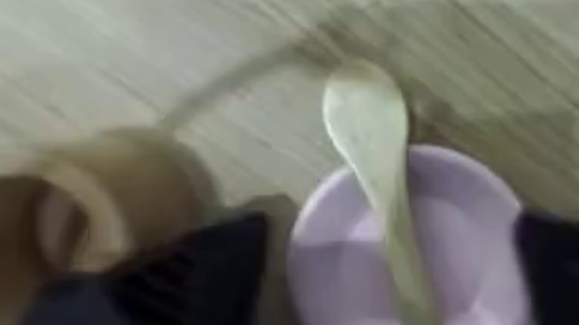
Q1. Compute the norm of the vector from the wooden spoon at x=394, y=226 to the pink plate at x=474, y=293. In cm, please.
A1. 3.4

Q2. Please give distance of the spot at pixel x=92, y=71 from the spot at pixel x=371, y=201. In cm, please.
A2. 10.0

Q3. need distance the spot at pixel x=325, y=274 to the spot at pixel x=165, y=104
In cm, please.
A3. 7.6

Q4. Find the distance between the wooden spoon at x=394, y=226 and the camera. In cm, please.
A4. 21.4

